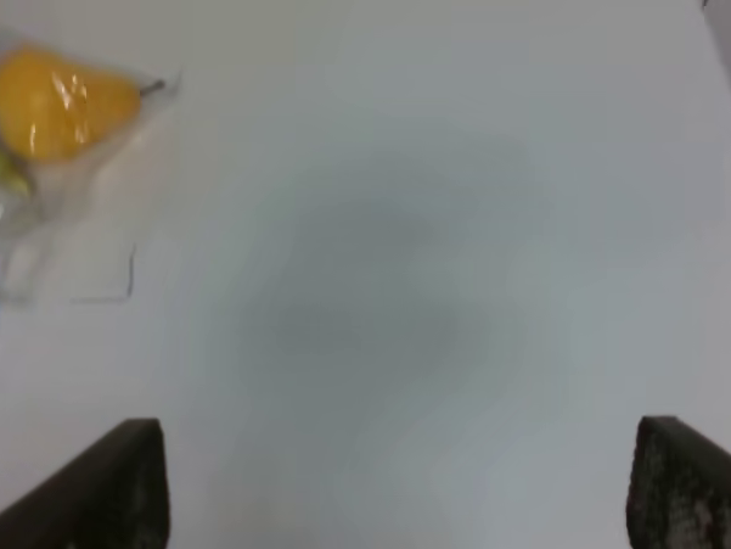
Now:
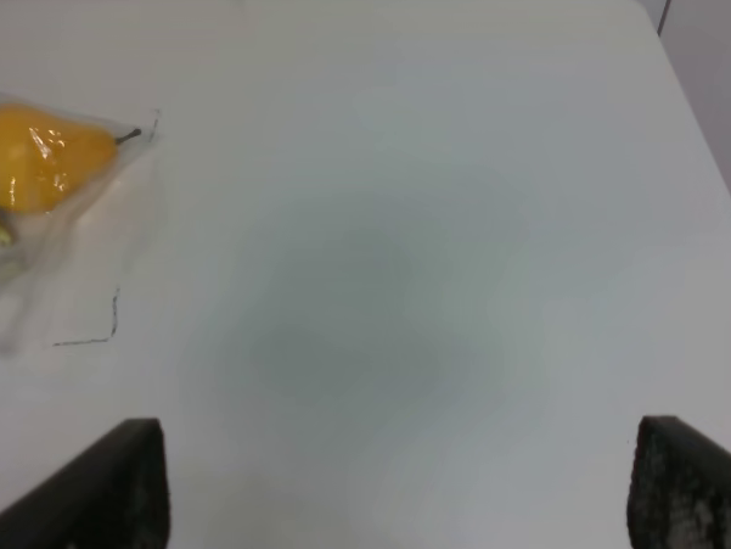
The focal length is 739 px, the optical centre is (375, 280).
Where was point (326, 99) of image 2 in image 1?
[356, 60]
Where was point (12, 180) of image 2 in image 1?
[33, 128]
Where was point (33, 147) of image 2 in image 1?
[55, 95]
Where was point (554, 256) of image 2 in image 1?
[582, 238]
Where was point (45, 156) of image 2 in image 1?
[67, 105]
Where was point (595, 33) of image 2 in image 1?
[639, 5]
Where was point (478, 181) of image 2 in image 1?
[508, 156]
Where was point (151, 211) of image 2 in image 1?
[172, 168]
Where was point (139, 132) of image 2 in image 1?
[163, 84]
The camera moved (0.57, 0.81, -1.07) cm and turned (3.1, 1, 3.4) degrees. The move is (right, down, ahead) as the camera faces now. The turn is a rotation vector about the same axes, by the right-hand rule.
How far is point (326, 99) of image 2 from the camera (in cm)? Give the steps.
Match in image 1: (356, 60)
Lens distortion: small
Corrected for the turn = (356, 60) rotated by (-3.1, -1, -3.4) degrees = (332, 105)
Shift in x = 332 - 326 = 6 px, too small to triangulate
Depth ≈ 61.0 cm
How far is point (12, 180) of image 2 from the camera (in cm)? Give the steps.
Match in image 1: (33, 128)
Lens distortion: small
Corrected for the turn = (33, 128) rotated by (-3.1, -1, -3.4) degrees = (13, 189)
Shift in y = 189 - 180 = 9 px, too small to triangulate
Depth ≈ 50.4 cm
